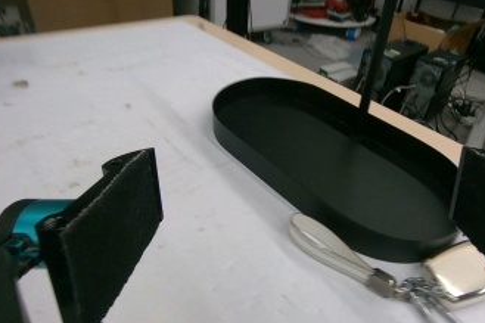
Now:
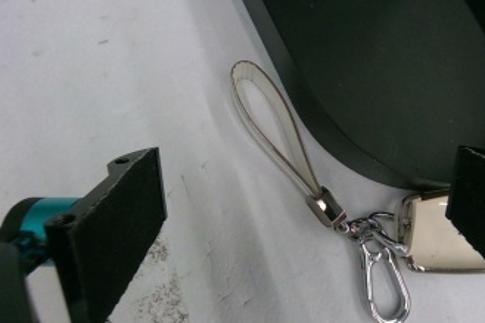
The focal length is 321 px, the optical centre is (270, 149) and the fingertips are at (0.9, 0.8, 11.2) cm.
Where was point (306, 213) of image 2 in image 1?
[370, 295]
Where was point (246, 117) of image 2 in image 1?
[310, 242]
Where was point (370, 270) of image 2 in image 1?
[430, 315]
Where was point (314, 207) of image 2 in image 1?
[374, 284]
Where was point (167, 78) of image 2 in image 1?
[248, 240]
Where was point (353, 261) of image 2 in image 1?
[416, 316]
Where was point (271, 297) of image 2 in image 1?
out of view
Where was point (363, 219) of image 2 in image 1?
[406, 280]
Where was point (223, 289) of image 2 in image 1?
out of view
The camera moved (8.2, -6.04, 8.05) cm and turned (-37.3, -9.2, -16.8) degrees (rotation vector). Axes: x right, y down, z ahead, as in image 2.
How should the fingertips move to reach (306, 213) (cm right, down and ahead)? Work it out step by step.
Same point in image 1: (370, 295)
Lens distortion: small
Corrected for the turn = (370, 295) rotated by (37.3, 9.2, 16.8) degrees = (403, 110)
Shift in y = 110 − 213 = -103 px
Pixels from centre = 110 − 149 = -39 px
Depth = (focal length × move down − pixels from centre × move ahead) / shift = (321 × (-6.04) − (-39) × 8.05) / (-103) = (-1938.84 − (-313.95)) / (-103) = -1624.89 / (-103) = 15.8 cm
Right of the camera = (x − centre x) × depth / focal length = (306 − 270) × 15.8 / 321 = 1.8 cm
Down from the camera = (y − centre y) × depth / focal length = (213 − 149) × 15.8 / 321 = 3.2 cm
Offset = (right, down, depth) − fingertips = (1.8, 3.2, 15.8) − (0.9, 0.8, 11.2) = (0.9, 2.4, 4.6) cm
Between the fingers? no
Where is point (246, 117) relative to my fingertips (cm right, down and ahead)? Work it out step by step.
Same point in image 1: (310, 242)
Lens distortion: small
Corrected for the turn = (310, 242) rotated by (37.3, 9.2, 16.8) degrees = (368, 44)
Shift in x = 368 − 246 = 122 px
Pixels from centre = 368 − 270 = 98 px
Depth = (focal length × move right − pixels from centre × move ahead) / shift = (321 × 8.2 − 98 × 8.05) / 122 = (2632.2 − 788.9) / 122 = 1843.3 / 122 = 15.1 cm
Right of the camera = (x − centre x) × depth / focal length = (246 − 270) × 15.1 / 321 = -1.1 cm
Down from the camera = (y − centre y) × depth / focal length = (117 − 149) × 15.1 / 321 = -1.5 cm
Offset = (right, down, depth) − fingertips = (-1.1, -1.5, 15.1) − (0.9, 0.8, 11.2) = (-2.0, -2.3, 3.9) cm
Between the fingers? no
